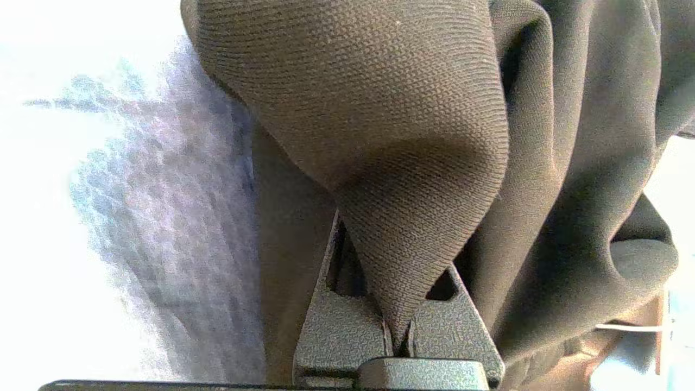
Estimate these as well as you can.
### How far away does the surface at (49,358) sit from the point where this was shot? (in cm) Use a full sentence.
The distance from the camera to the surface at (49,358) is 12.1 centimeters.

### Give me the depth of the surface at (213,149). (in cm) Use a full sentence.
The camera is separated from the surface at (213,149) by 15.3 centimeters.

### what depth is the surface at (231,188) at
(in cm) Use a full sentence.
Along the camera's viewing axis, the surface at (231,188) is 15.7 centimeters out.

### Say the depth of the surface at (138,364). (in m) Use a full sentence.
In camera coordinates, the surface at (138,364) has a depth of 0.134 meters.

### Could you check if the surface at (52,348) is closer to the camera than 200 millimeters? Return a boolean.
True

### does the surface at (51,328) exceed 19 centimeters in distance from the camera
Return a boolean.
False

